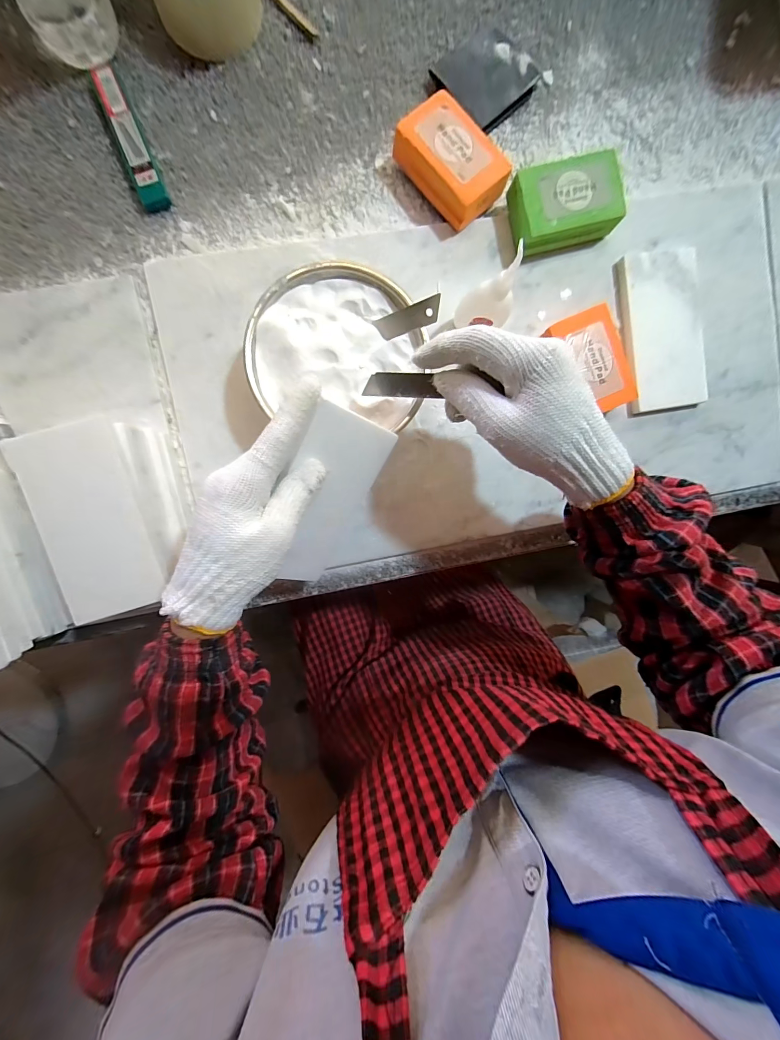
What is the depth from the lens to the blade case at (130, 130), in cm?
31.6
